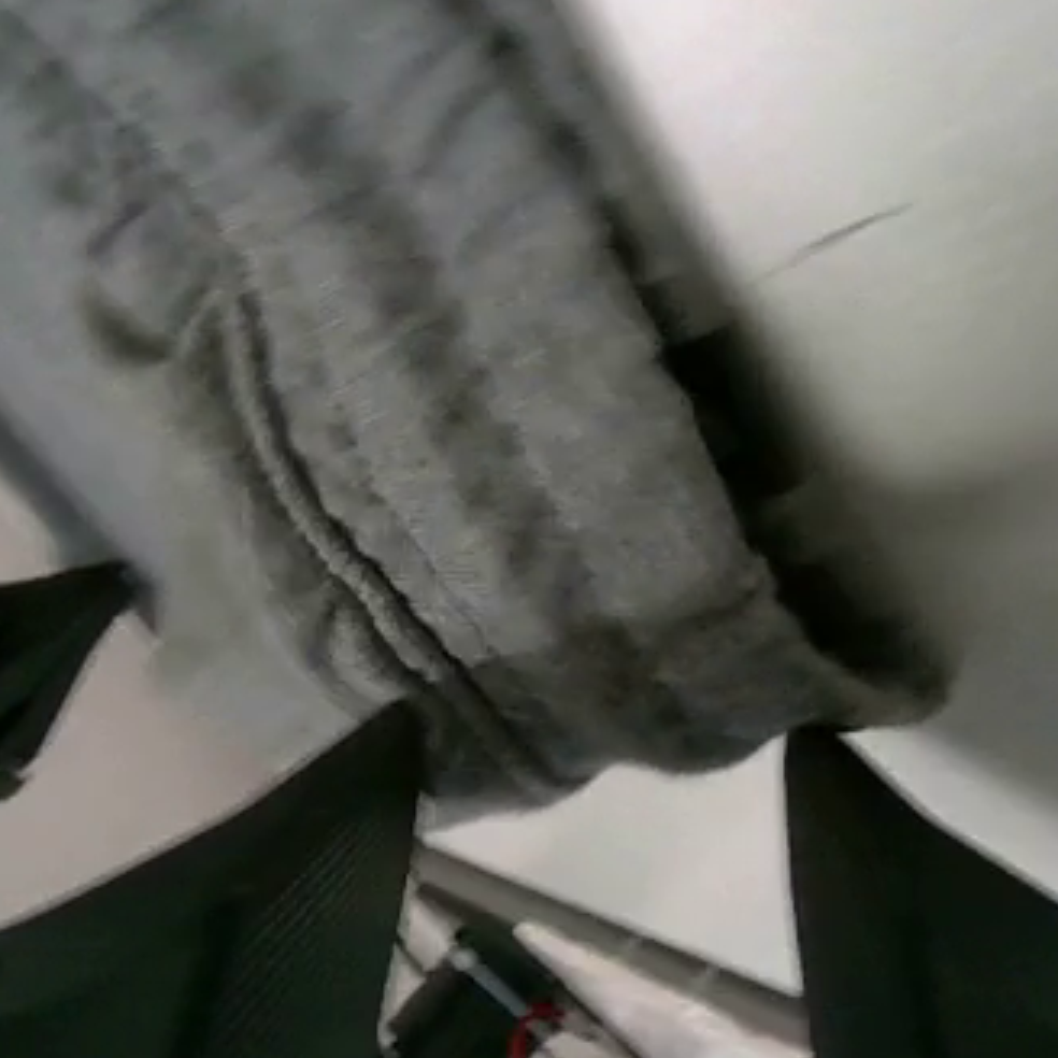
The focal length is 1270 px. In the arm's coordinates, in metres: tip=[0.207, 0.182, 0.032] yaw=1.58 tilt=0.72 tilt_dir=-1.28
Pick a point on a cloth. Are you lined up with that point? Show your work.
Cloth: pixel (179, 114)
Where the gripper would land if lowered vertically: (602, 724)
Offset right in the picture ≈ -0.051 m
Offset up in the picture ≈ 0.058 m
Picture right, in the arm's axes = (cos(yaw), sin(yaw)) = (cos(1.58), sin(1.58)) = (-0.009, 1.000)
Picture up, in the arm's axes = (-sin(yaw), cos(yaw)) = (-1.000, -0.009)
Move = offset right · picture right + offset up · picture up = -0.051 · (-0.009, 1.000) + 0.058 · (-1.000, -0.009) = (-0.058, -0.052) m
Goal = tip + move = (0.207, 0.182) + (-0.058, -0.052) = (0.149, 0.130) m
Length of the move = √((-0.058)² + (-0.052)²) = 0.078 m
Lined up (within 0.02 m)? 0.078 ≥ 0.02, so no
